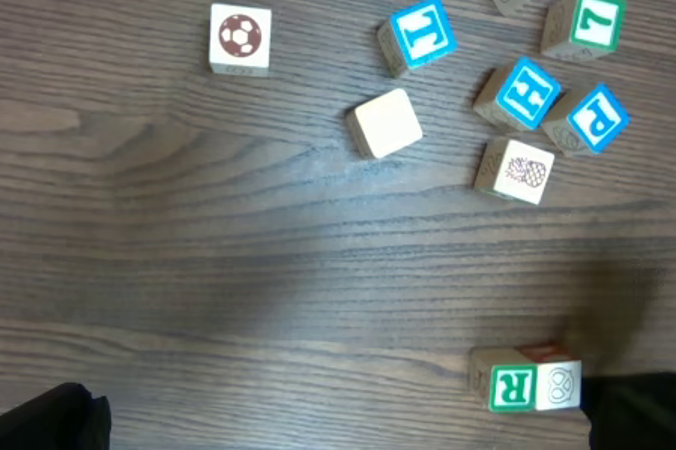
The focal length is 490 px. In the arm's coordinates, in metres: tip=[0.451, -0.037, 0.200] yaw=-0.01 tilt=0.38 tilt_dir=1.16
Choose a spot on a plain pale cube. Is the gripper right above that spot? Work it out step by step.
Plain pale cube: pixel (382, 120)
Going straight down, the gripper lands at: (278, 261)
Gap right in the picture ≈ 0.054 m
Gap up in the picture ≈ 0.081 m
Picture right, in the arm's axes = (cos(yaw), sin(yaw)) = (cos(-0.01), sin(-0.01)) = (1.000, -0.010)
Picture up, in the arm's axes = (-sin(yaw), cos(yaw)) = (0.010, 1.000)
Move = gap right × picture right + gap up × picture up = 0.054 × (1.000, -0.010) + 0.081 × (0.010, 1.000) = (0.055, 0.080) m
Target = tip + move = (0.451, -0.037) + (0.055, 0.080) = (0.506, 0.043) m
Length of the move = √(0.055² + 0.080²) = 0.097 m
Lined up (within 0.02 m)? 0.097 ≥ 0.02, so no
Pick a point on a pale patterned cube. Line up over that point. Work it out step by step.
Pale patterned cube: pixel (242, 24)
Going straight down, the gripper lands at: (278, 261)
Gap right in the picture ≈ -0.019 m
Gap up in the picture ≈ 0.127 m
Picture right, in the arm's axes = (cos(yaw), sin(yaw)) = (cos(-0.01), sin(-0.01)) = (1.000, -0.010)
Picture up, in the arm's axes = (-sin(yaw), cos(yaw)) = (0.010, 1.000)
Move = gap right × picture right + gap up × picture up = -0.019 × (1.000, -0.010) + 0.127 × (0.010, 1.000) = (-0.018, 0.127) m
Target = tip + move = (0.451, -0.037) + (-0.018, 0.127) = (0.433, 0.090) m
Length of the move = √((-0.018)² + 0.127²) = 0.128 m
Lined up before moving (within 0.02 m)? 0.128 ≥ 0.02, so no
